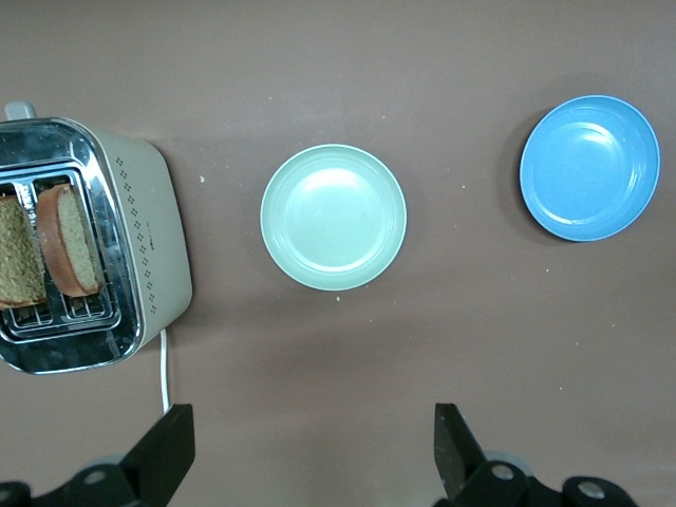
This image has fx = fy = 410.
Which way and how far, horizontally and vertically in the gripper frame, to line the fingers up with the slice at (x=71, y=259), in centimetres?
left 22.9 cm, then up 4.4 cm

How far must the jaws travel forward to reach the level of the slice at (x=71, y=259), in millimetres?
199 mm

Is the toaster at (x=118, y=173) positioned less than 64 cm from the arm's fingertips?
yes

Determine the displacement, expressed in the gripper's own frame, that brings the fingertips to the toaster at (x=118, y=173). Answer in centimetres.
left 21.4 cm, then up 12.5 cm, then forward 25.5 cm

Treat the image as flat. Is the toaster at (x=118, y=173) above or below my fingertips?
above

